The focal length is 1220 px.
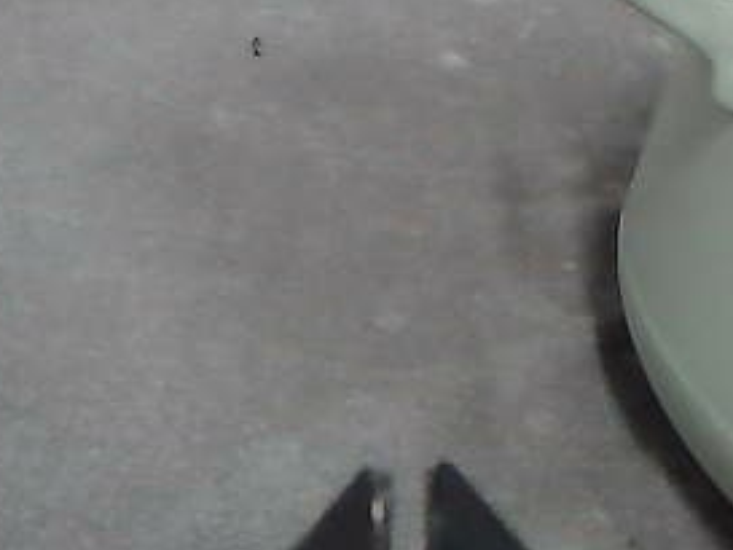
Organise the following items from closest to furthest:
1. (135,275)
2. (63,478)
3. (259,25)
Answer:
(63,478)
(135,275)
(259,25)

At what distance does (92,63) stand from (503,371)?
20.2 centimetres

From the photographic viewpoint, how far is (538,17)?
21.00 inches

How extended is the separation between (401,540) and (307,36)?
38.7 centimetres

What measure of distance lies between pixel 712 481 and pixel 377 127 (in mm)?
183

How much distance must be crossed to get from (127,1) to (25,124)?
0.105m

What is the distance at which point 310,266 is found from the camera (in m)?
0.358

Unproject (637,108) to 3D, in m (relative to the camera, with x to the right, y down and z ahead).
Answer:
(0.107, -0.066, 0.472)

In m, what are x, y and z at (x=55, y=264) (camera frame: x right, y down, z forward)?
(-0.086, -0.003, 0.343)

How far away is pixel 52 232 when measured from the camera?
1.166 feet

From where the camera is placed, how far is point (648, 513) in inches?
11.57

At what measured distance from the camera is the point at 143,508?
276 mm

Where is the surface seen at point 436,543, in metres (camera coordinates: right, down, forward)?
(0.006, 0.024, 0.112)

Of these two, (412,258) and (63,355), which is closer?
(63,355)

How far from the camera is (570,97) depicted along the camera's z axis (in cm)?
47.1

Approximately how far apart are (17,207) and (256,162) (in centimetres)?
7.9

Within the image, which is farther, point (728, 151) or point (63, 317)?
point (63, 317)

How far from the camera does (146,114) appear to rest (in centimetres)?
41.6

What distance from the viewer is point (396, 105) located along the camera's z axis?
1.467 ft

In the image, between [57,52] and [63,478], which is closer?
[63,478]

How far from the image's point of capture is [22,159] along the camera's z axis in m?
0.384

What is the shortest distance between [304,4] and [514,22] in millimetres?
92

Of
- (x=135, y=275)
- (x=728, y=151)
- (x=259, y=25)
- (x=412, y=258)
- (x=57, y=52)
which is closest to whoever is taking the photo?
(x=728, y=151)
